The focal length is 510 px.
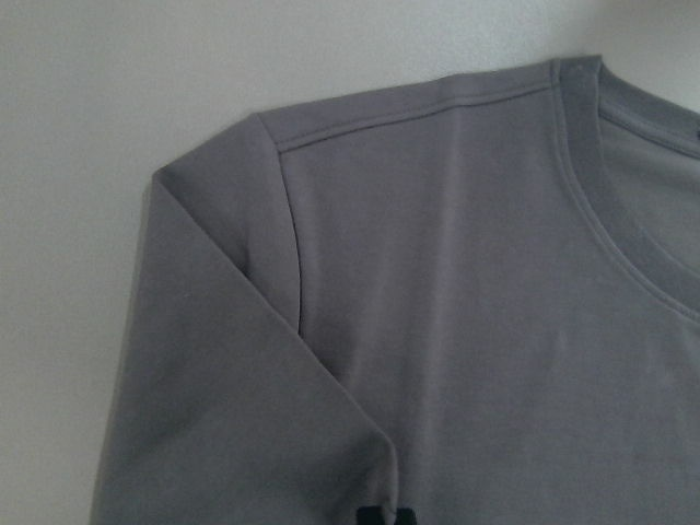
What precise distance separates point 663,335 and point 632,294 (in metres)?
0.022

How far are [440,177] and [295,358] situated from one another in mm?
95

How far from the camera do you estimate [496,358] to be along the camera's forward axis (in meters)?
0.203

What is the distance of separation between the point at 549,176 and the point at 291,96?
4.54 inches

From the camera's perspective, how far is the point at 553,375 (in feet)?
0.678

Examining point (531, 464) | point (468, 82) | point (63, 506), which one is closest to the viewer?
point (63, 506)

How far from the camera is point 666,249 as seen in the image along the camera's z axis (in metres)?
0.226

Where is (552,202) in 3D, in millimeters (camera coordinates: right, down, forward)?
(87, -27, 220)

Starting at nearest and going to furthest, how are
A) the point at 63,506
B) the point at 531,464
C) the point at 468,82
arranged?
the point at 63,506 → the point at 531,464 → the point at 468,82

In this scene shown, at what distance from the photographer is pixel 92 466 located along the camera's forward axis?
17.2 cm

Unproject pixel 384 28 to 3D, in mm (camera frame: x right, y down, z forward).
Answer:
(15, -101, 218)

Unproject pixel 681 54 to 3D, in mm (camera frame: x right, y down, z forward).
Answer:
(161, -103, 245)

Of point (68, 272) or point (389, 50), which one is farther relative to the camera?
point (389, 50)

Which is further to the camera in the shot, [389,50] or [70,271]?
[389,50]

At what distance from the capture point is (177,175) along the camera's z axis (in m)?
0.192

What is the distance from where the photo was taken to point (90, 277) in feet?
0.594

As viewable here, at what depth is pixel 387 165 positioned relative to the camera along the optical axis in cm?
20.8

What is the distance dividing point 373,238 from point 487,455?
0.095 m

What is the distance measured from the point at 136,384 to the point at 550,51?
0.730 ft

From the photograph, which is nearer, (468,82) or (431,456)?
(431,456)

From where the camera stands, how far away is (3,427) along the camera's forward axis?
0.554ft

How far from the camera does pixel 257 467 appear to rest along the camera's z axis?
174 millimetres
